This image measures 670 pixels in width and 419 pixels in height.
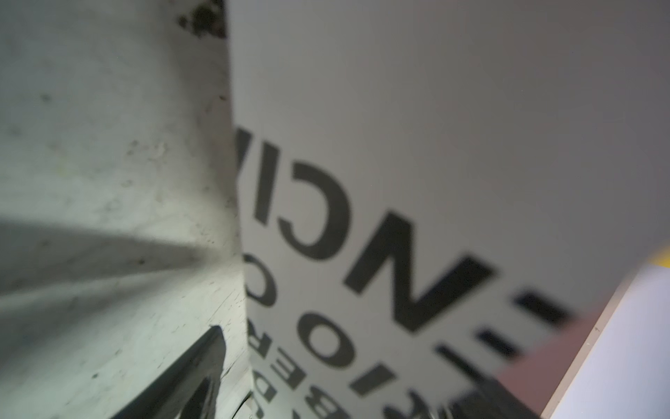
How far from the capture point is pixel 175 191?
7.5cm

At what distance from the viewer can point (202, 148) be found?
7.5 cm

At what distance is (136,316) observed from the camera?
87mm

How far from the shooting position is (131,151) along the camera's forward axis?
58 mm

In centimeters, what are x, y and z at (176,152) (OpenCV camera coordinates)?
(-4.4, -1.4, 6.9)

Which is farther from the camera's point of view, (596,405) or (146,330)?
(596,405)

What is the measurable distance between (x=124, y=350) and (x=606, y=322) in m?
0.600

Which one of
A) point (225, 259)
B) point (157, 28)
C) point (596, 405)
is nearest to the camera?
point (157, 28)

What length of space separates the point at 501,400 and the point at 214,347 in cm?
8.9

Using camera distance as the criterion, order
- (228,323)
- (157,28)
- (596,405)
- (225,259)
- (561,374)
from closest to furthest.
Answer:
(157,28) → (225,259) → (228,323) → (561,374) → (596,405)

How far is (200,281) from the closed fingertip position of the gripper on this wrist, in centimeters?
6.4

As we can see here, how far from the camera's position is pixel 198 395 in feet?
0.264

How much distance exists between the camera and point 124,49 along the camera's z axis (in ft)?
0.157

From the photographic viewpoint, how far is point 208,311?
0.429 ft

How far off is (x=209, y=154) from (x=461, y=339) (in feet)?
0.282

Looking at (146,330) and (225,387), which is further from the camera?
(225,387)

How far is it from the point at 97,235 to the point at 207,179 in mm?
32

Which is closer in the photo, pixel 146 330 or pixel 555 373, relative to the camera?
pixel 146 330

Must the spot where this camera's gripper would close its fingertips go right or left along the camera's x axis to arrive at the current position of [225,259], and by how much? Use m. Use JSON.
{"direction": "left", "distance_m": 0.052}

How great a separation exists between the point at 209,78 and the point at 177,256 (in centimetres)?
6.1

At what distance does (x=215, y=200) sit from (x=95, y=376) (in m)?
0.072

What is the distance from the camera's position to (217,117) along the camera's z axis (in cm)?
7.4

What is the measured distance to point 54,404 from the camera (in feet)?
0.249

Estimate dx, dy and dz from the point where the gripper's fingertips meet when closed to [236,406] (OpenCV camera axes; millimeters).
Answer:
(-127, 207, 231)

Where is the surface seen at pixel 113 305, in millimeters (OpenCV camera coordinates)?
(-69, 30, 76)

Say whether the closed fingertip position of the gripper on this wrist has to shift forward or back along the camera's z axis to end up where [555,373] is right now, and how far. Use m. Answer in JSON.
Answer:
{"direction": "forward", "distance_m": 0.299}

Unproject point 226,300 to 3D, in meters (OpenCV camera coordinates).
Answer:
(-0.062, 0.053, 0.143)
